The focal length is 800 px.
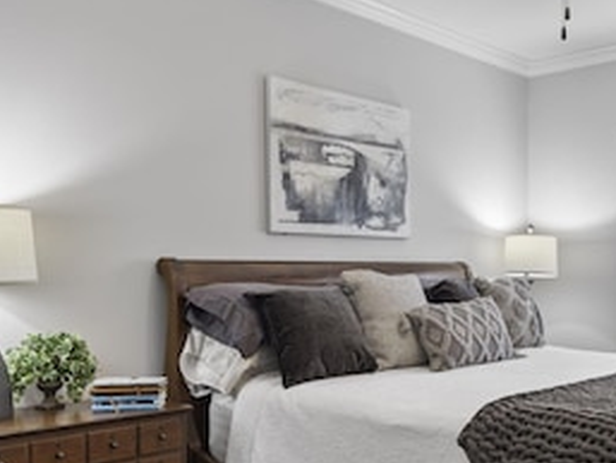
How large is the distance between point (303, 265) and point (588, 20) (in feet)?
7.06

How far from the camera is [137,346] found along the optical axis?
3.40 meters

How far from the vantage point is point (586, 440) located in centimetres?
197

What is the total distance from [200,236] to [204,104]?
58cm

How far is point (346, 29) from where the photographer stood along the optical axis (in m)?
4.22

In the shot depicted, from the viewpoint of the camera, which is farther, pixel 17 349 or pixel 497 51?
pixel 497 51

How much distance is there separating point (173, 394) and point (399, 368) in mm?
916

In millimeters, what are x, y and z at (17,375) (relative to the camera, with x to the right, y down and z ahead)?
(-947, 483, 2911)

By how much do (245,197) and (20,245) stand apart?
121 centimetres

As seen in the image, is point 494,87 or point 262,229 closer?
point 262,229

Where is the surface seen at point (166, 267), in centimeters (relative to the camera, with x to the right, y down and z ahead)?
(-55, 15, 343)

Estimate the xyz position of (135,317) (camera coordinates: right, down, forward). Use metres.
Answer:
(-0.67, 0.35, 3.39)

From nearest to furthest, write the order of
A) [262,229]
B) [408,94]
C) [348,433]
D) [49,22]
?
1. [348,433]
2. [49,22]
3. [262,229]
4. [408,94]

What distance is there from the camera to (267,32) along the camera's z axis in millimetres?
3878

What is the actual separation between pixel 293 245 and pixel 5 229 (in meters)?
1.49

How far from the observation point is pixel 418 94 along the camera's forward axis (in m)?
4.58

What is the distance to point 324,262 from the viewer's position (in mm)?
4005

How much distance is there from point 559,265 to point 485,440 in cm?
316

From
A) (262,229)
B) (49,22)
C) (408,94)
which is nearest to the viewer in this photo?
(49,22)

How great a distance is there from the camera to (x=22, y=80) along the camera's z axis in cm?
315

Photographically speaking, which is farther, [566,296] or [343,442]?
[566,296]

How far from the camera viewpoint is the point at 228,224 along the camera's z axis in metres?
3.72

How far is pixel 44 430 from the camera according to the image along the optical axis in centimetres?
266
